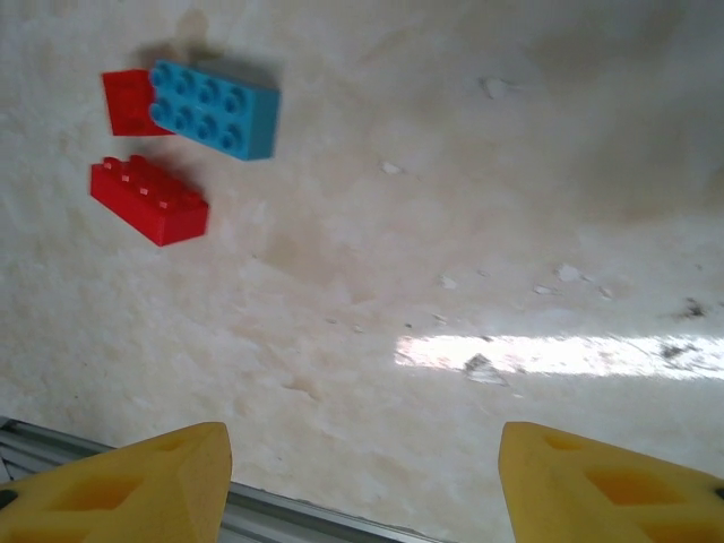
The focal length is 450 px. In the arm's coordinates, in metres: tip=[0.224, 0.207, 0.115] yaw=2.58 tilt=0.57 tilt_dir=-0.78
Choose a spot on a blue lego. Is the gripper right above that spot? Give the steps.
Blue lego: pixel (230, 115)
Spot straight below the gripper: (503, 290)
Gap right in the image ≈ -0.118 m
Gap up in the image ≈ 0.067 m
Image right, in the arm's axes = (cos(yaw), sin(yaw)) = (cos(2.58), sin(2.58)) = (-0.846, 0.533)
Image up, in the arm's axes = (-sin(yaw), cos(yaw)) = (-0.533, -0.846)
Move = gap right * image right + gap up * image up = -0.118 * (-0.846, 0.533) + 0.067 * (-0.533, -0.846) = (0.064, -0.120) m
Target = tip + move = (0.224, 0.207) + (0.064, -0.120) = (0.288, 0.087) m
Distance to move = sqrt(0.064^2 + (-0.120)^2) = 0.136 m
Lined up (within 0.02 m)? 0.136 >= 0.02, so no
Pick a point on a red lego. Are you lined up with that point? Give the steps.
Red lego: pixel (137, 189)
Spot straight below the gripper: (503, 290)
Gap right in the image ≈ -0.188 m
Gap up in the image ≈ 0.030 m
Image right, in the arm's axes = (cos(yaw), sin(yaw)) = (cos(2.58), sin(2.58)) = (-0.846, 0.533)
Image up, in the arm's axes = (-sin(yaw), cos(yaw)) = (-0.533, -0.846)
Move = gap right * image right + gap up * image up = -0.188 * (-0.846, 0.533) + 0.030 * (-0.533, -0.846) = (0.143, -0.126) m
Target = tip + move = (0.224, 0.207) + (0.143, -0.126) = (0.367, 0.081) m
Distance to move = sqrt(0.143^2 + (-0.126)^2) = 0.191 m
Lined up (within 0.02 m)? 0.191 >= 0.02, so no
